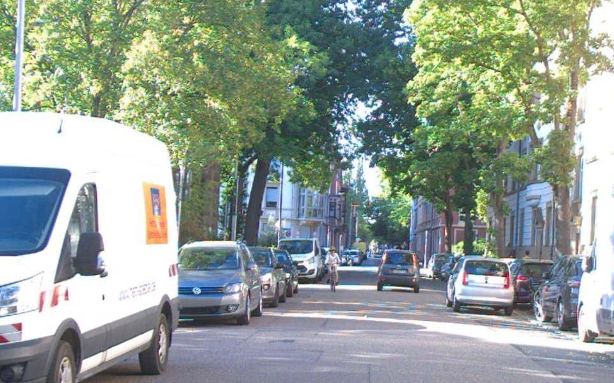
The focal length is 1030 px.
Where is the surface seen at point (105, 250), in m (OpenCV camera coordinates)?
(-1.69, 0.48, 8.93)

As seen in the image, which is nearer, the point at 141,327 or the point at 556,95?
the point at 141,327

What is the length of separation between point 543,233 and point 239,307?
31.6 meters

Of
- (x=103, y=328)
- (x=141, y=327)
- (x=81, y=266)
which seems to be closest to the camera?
(x=81, y=266)

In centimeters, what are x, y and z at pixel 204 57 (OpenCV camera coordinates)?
(-247, -310, 2568)

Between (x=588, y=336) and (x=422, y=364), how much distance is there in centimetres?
701

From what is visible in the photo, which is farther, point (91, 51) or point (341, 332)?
point (91, 51)

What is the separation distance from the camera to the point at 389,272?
3818cm

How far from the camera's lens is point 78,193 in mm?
9168

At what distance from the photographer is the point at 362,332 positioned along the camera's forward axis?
18.5 meters

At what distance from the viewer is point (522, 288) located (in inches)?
1081

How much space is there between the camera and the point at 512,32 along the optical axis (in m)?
31.8

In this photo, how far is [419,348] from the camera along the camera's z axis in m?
15.8

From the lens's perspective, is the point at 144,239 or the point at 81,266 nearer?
the point at 81,266

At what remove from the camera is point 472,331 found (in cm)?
1997

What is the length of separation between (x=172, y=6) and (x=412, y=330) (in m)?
9.99

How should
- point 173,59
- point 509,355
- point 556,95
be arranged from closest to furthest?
point 509,355
point 173,59
point 556,95

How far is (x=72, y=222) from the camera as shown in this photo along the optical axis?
902 centimetres

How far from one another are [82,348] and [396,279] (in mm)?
29564

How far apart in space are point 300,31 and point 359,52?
10.8 ft

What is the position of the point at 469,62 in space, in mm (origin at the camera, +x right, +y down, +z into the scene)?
(4453, -3390, 28270)

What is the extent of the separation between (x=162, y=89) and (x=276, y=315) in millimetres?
5768

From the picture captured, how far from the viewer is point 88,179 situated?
9.48 metres
